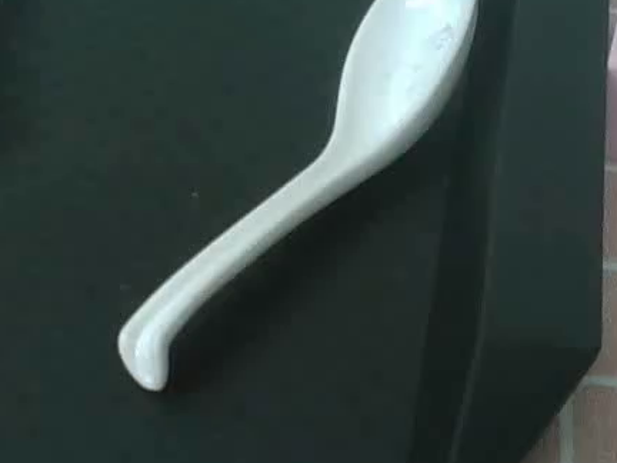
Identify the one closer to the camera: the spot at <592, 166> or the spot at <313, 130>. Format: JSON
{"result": "spot at <592, 166>"}

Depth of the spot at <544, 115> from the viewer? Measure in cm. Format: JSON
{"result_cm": 32}

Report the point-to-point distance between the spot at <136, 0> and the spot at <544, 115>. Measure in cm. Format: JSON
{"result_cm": 15}

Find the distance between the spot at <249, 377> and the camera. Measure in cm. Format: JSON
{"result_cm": 30}

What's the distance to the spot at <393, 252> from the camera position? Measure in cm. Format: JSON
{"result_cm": 32}

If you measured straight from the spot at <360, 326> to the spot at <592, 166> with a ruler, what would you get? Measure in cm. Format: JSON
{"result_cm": 6}

